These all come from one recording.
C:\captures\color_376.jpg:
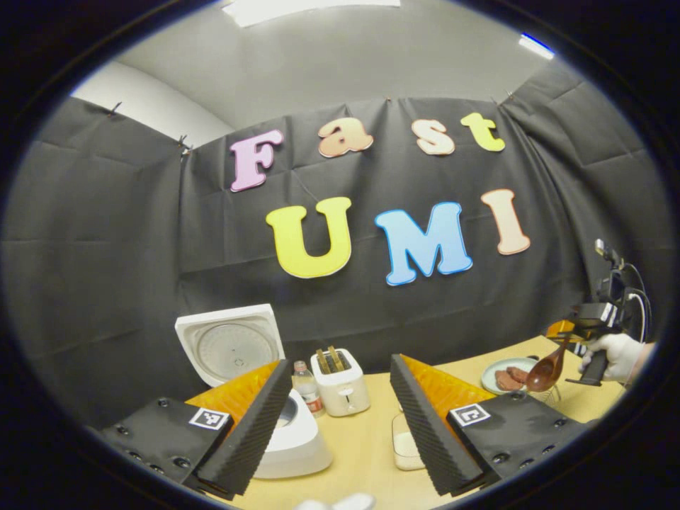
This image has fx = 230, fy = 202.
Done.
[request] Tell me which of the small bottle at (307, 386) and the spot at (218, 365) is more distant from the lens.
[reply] The small bottle at (307, 386)
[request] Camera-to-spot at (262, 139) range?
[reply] 1.029 metres
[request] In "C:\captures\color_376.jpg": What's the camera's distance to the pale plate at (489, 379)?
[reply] 0.497 metres
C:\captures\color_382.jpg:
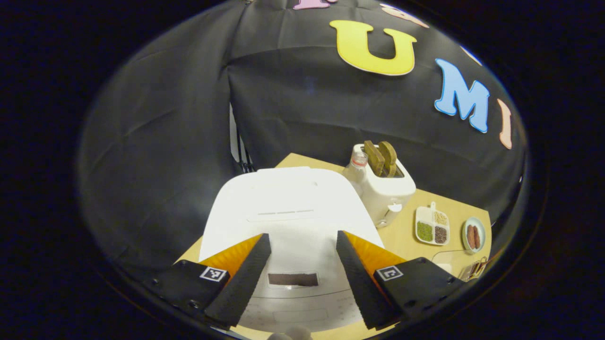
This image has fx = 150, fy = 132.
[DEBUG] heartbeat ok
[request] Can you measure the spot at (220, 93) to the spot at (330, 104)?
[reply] 0.481 metres
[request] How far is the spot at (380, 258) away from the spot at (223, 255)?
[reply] 0.123 metres
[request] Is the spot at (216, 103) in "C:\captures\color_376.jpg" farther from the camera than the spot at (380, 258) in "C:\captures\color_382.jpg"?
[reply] Yes
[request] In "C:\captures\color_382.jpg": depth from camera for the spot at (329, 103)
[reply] 0.437 metres
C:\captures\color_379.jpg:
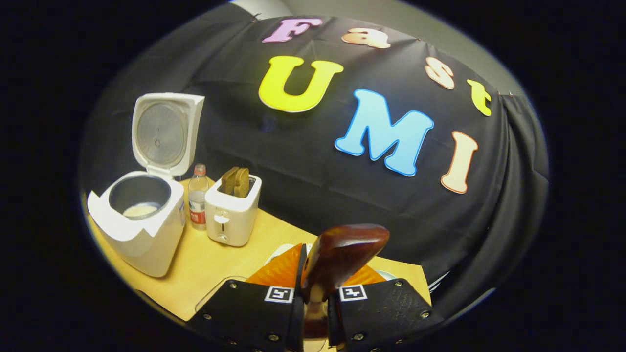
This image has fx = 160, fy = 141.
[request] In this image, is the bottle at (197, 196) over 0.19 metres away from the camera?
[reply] Yes
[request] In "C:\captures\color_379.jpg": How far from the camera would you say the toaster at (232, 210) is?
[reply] 0.325 metres
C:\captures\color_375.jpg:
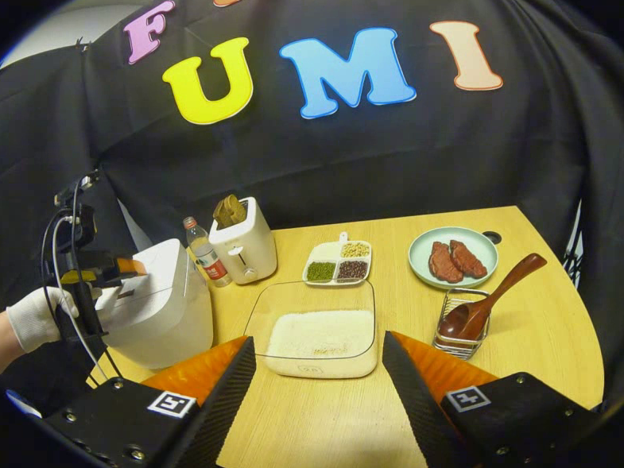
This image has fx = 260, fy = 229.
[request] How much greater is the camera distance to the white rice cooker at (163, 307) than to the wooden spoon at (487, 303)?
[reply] 0.093 metres
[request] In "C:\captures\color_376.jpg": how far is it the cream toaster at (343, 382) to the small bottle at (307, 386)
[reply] 0.123 metres
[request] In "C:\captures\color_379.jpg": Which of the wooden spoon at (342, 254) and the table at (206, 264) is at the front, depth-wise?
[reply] The wooden spoon
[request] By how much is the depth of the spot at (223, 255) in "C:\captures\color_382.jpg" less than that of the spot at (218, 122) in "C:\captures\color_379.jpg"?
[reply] 0.524 metres
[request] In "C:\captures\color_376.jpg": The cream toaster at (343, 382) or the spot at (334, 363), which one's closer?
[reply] The cream toaster at (343, 382)
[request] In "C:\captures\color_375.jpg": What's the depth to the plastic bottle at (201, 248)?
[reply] 0.600 metres
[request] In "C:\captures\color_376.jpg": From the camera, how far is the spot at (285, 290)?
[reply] 0.915 metres
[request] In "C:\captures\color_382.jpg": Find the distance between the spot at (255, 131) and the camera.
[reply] 0.595 metres
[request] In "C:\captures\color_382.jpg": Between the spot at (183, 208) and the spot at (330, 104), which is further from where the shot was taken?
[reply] The spot at (183, 208)
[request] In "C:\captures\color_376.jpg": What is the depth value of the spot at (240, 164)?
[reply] 1.022 metres
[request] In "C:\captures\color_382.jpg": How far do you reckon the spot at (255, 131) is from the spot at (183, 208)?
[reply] 0.522 metres
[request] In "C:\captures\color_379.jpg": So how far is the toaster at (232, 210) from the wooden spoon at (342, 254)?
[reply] 0.339 metres
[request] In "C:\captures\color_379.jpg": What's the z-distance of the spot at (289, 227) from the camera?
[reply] 0.564 metres
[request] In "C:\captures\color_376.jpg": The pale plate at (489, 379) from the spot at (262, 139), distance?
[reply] 1.561 metres
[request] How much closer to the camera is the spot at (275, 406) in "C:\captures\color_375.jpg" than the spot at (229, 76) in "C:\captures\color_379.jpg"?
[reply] 0.213 metres
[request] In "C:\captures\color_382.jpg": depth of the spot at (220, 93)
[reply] 0.510 metres
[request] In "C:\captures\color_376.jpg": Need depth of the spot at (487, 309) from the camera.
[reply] 0.789 metres
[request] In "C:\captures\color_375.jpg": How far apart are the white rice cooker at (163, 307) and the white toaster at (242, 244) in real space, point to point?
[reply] 0.252 metres
